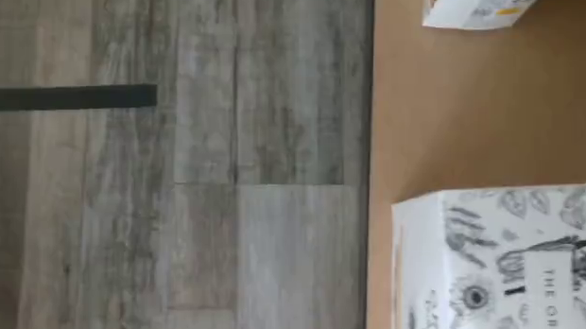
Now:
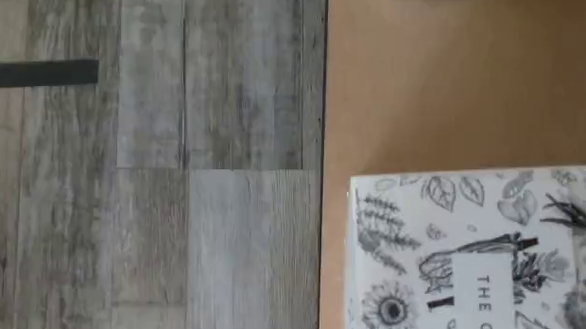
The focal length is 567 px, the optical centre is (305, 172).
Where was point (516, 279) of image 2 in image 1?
[574, 271]
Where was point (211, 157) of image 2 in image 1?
[259, 173]
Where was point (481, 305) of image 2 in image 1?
[547, 292]
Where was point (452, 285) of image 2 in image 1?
[524, 277]
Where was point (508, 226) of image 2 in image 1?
[568, 230]
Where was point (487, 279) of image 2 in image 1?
[551, 272]
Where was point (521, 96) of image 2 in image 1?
[547, 120]
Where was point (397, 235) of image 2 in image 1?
[478, 238]
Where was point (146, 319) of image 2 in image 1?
[200, 321]
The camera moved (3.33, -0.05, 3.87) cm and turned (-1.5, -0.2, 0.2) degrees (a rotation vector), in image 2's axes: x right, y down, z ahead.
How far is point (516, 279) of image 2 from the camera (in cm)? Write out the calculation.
Match in image 1: (574, 271)
Lens distortion: small
Without the rotation = (574, 271) rotated by (1.5, 0.2, -0.2) degrees = (576, 255)
Shift in x = 576 - 516 = 60 px
Pixels from centre = 576 - 305 = 271 px
Depth = (focal length * move right - pixels from centre * move ahead) / shift = (567 * 3.33 - 271 * 3.87) / 60 = (1888.11 - 1048.77) / 60 = 839.34 / 60 = 14.0 cm
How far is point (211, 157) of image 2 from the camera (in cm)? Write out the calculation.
Match in image 1: (259, 173)
Lens distortion: small
Without the rotation = (259, 173) rotated by (1.5, 0.2, -0.2) degrees = (261, 158)
Shift in x = 261 - 211 = 50 px
Pixels from centre = 261 - 305 = -44 px
Depth = (focal length * move right - pixels from centre * move ahead) / shift = (567 * 3.33 - (-44) * 3.87) / 50 = (1888.11 - (-170.28)) / 50 = 2058.39 / 50 = 41.2 cm
